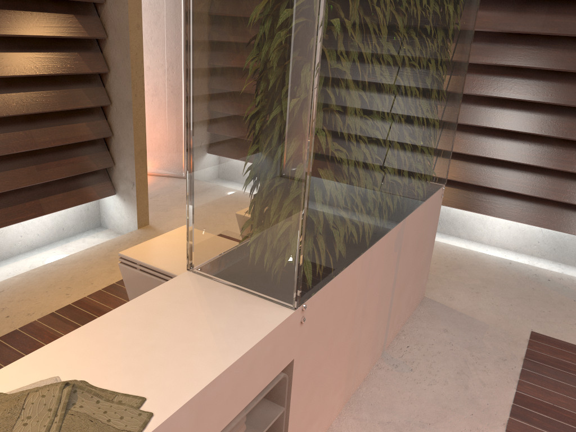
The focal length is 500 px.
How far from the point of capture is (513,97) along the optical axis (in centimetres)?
303

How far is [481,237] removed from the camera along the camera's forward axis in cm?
353

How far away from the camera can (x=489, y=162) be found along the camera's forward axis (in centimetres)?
327

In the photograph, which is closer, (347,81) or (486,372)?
(347,81)

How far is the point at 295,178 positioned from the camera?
112cm

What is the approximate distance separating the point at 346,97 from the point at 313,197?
0.25 meters

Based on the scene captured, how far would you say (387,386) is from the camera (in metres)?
1.92

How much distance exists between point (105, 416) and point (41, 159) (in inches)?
89.5

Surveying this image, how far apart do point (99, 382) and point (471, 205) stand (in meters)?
2.91

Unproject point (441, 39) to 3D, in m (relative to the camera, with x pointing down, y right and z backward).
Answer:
(-0.62, 0.54, -1.77)

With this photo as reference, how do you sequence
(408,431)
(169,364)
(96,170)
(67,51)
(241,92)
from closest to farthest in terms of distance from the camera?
(169,364) < (241,92) < (408,431) < (67,51) < (96,170)

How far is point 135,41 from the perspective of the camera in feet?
9.28

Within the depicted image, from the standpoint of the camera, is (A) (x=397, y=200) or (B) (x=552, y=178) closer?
(A) (x=397, y=200)

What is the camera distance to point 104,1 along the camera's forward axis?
2.79 metres

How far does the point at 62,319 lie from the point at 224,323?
4.40ft

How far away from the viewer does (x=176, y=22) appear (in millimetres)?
3872

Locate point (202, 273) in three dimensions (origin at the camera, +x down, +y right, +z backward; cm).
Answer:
(16, -23, -136)

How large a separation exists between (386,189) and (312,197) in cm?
54

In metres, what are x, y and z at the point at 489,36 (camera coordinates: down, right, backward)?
(-1.11, 1.24, -3.08)

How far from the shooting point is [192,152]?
1261mm

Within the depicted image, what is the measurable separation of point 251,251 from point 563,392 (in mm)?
1490

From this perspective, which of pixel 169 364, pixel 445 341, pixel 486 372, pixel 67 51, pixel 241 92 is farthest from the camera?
pixel 67 51

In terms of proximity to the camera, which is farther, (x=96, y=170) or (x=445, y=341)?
(x=96, y=170)
